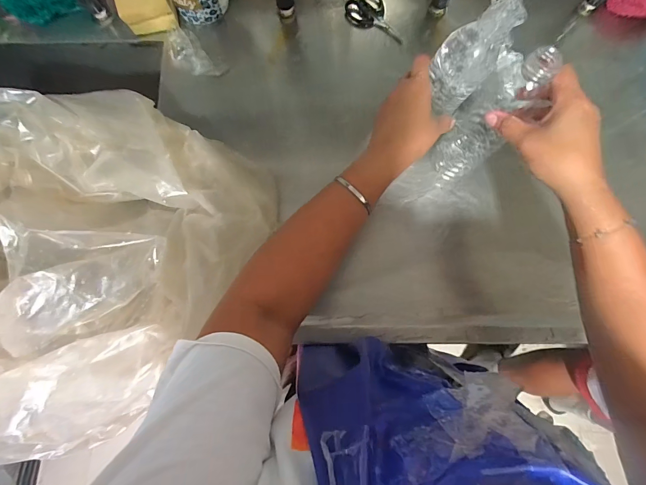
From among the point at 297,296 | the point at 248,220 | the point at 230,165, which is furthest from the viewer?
the point at 230,165

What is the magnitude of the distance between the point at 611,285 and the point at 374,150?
0.25m

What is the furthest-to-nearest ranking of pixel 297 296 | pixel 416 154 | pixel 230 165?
pixel 230 165
pixel 416 154
pixel 297 296

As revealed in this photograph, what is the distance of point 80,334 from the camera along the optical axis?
387mm

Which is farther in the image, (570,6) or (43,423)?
(570,6)

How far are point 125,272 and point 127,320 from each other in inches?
2.61

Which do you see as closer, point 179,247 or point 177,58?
point 179,247

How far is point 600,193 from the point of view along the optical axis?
296 mm

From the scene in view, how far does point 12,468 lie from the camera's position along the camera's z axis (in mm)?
1150

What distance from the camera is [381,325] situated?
46.7 centimetres

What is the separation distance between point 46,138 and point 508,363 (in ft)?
3.73

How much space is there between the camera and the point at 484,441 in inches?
7.57

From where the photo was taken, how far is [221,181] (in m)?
0.43

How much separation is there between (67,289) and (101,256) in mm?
50

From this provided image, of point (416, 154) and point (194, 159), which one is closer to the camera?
point (416, 154)

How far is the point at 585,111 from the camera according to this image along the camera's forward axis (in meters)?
0.31

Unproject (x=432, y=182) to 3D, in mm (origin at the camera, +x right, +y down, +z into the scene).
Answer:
(165, -90, 508)

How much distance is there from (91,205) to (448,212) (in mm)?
511

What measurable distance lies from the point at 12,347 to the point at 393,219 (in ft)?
1.60

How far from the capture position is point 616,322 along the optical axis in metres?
0.30

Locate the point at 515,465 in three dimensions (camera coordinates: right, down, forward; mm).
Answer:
(99, 115, 174)

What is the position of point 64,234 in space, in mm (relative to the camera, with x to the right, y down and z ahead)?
(-299, -9, 389)

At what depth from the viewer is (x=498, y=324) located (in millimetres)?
462
